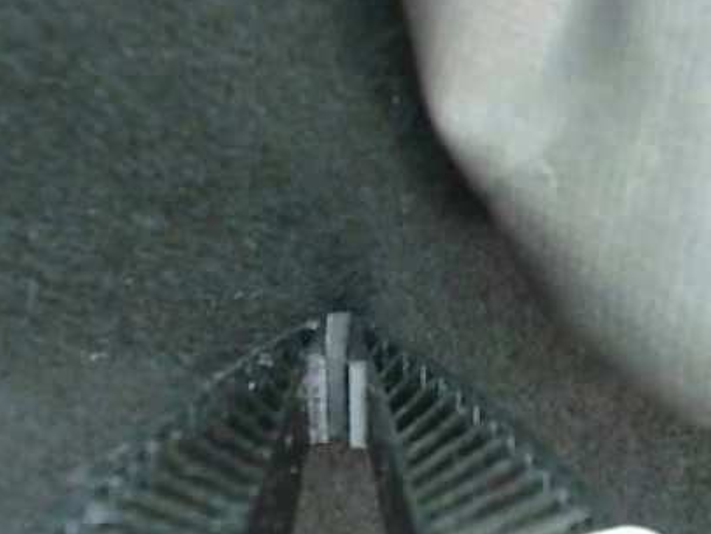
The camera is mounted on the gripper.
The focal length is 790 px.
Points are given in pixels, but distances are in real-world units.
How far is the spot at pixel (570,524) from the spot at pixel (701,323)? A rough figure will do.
Straight line: 6 centimetres.
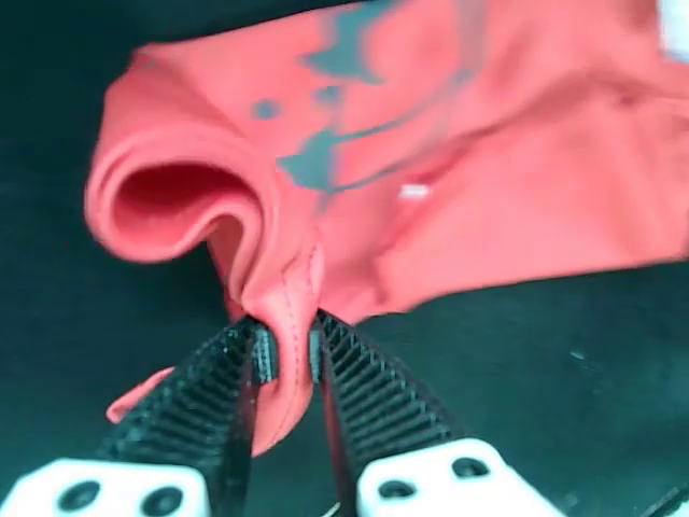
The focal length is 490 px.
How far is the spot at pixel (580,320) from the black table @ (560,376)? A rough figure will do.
Straight line: 3 centimetres.
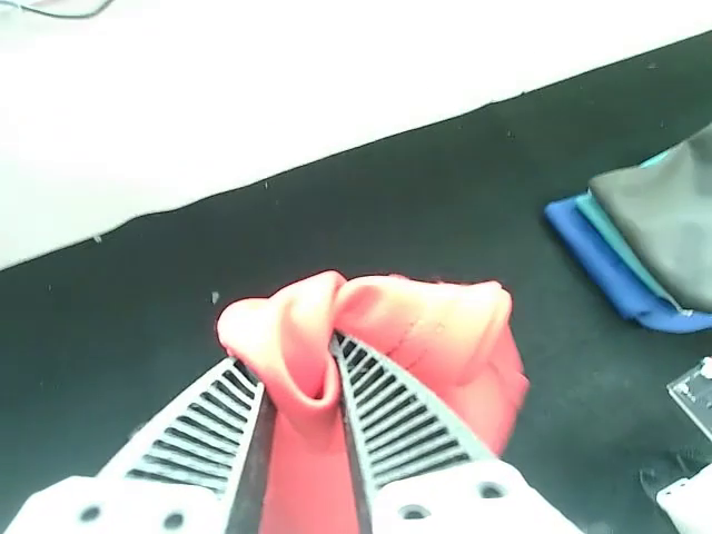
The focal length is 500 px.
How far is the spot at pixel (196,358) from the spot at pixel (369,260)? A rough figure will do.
Straight line: 21 centimetres.
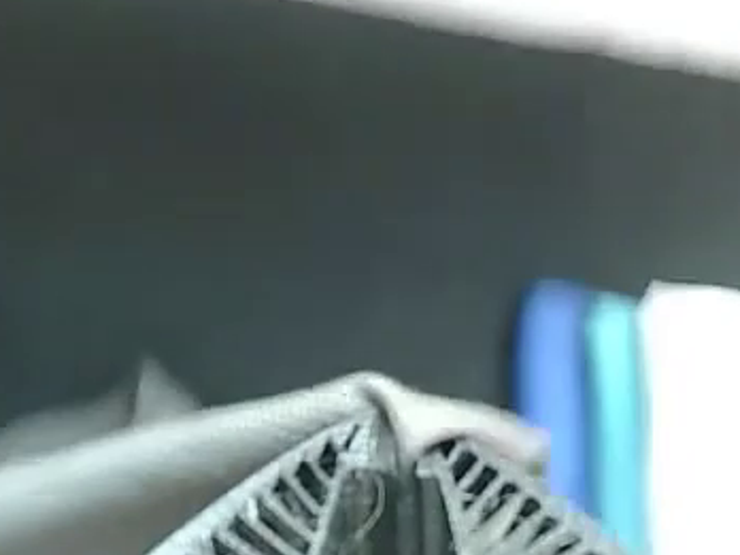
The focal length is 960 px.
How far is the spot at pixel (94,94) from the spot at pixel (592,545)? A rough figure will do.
Straight line: 39 centimetres.
